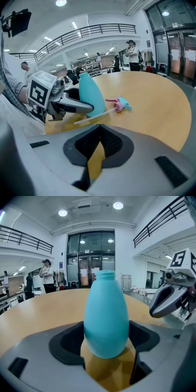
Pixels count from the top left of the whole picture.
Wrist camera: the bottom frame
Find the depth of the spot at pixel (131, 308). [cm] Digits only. 24
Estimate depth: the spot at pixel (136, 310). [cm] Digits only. 22
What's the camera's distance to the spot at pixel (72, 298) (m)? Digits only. 0.42
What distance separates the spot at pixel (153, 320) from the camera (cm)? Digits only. 14
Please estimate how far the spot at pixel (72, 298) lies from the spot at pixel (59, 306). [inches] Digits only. 5
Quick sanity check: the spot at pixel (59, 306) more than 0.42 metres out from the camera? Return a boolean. False
